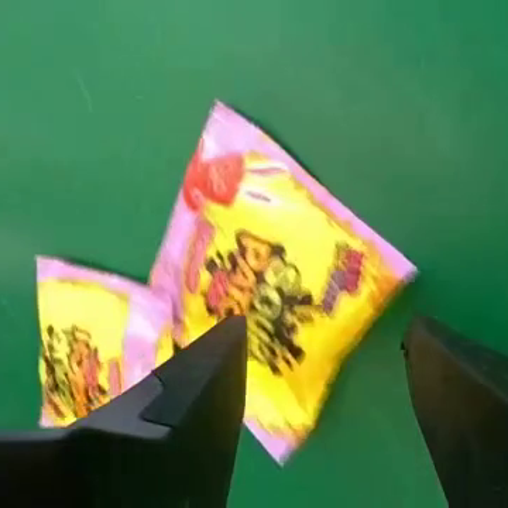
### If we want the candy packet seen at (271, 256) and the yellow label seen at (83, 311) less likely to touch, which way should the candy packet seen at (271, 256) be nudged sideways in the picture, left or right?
Right

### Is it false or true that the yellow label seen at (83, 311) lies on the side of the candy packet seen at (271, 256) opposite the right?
True

